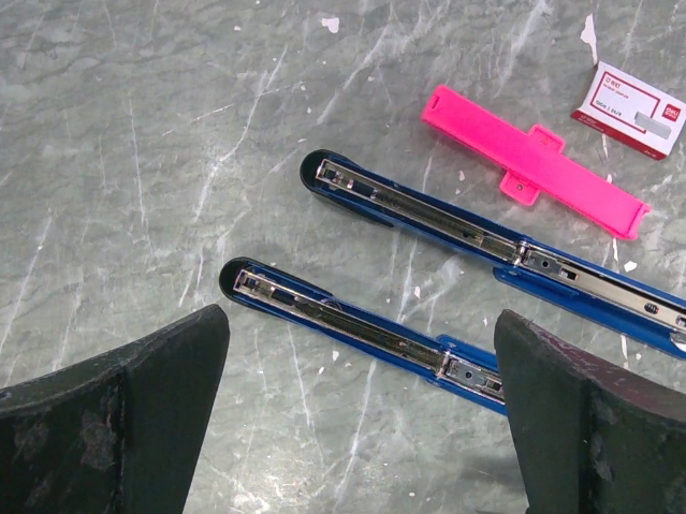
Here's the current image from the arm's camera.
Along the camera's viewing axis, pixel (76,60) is 0.321 m out.
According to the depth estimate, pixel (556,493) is 0.094 m from the camera.
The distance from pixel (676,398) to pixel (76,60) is 0.374 m.
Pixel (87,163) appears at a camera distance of 0.317 m.
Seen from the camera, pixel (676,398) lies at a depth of 0.074 m.
